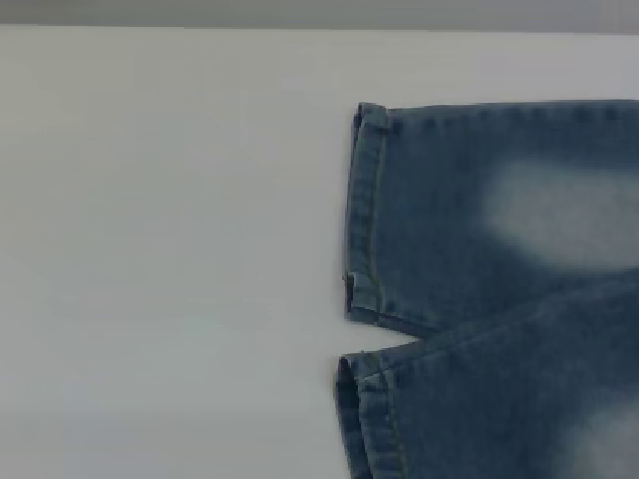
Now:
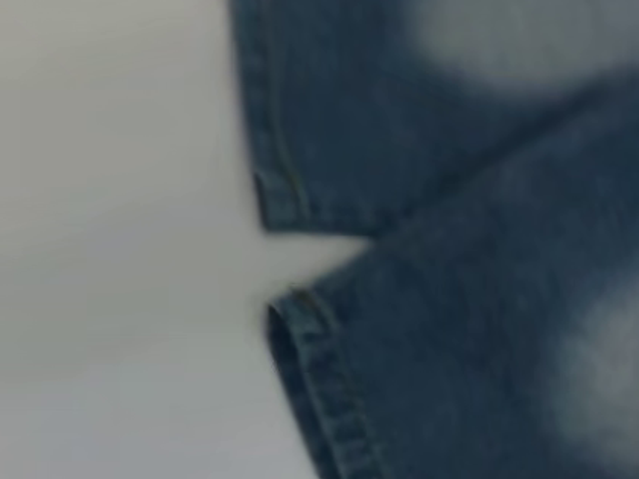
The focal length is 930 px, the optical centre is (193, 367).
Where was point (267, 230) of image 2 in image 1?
[347, 319]
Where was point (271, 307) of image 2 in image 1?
[344, 360]
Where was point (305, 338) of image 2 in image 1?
[366, 388]
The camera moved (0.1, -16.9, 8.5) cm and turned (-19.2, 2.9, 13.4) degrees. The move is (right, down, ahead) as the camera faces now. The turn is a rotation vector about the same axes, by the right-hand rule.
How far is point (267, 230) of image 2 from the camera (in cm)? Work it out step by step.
Same point in image 1: (347, 319)
Lens distortion: small
With the camera's turn undone = (347, 319) rotated by (19.2, -2.9, -13.4) degrees = (255, -40)
Shift in y = -40 - 230 = -270 px
Pixels from centre = -40 - 367 = -407 px
Depth = (focal length × move down - pixels from centre × move ahead) / shift = (930 × (-16.9) - (-407) × 8.5) / (-270) = (-15717 - (-3459.5)) / (-270) = -12257.5 / (-270) = 45.4 cm
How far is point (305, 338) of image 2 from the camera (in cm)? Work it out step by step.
Same point in image 1: (366, 388)
Lens distortion: small
With the camera's turn undone = (366, 388) rotated by (19.2, -2.9, -13.4) degrees = (289, 32)
Shift in y = 32 - 338 = -306 px
Pixels from centre = 32 - 367 = -335 px
Depth = (focal length × move down - pixels from centre × move ahead) / shift = (930 × (-16.9) - (-335) × 8.5) / (-306) = (-15717 - (-2847.5)) / (-306) = -12869.5 / (-306) = 42.1 cm
